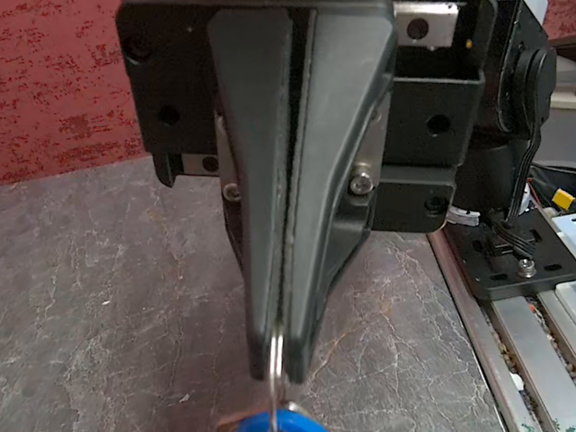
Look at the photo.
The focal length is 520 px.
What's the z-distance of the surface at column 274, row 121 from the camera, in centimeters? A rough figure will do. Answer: 12 centimeters
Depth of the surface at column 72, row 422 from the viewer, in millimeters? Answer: 335 millimeters
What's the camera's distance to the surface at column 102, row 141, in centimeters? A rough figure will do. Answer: 73 centimeters
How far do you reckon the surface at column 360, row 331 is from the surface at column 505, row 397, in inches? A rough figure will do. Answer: 4 inches
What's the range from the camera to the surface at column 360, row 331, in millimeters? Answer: 352 millimeters
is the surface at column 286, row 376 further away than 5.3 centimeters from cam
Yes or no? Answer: yes
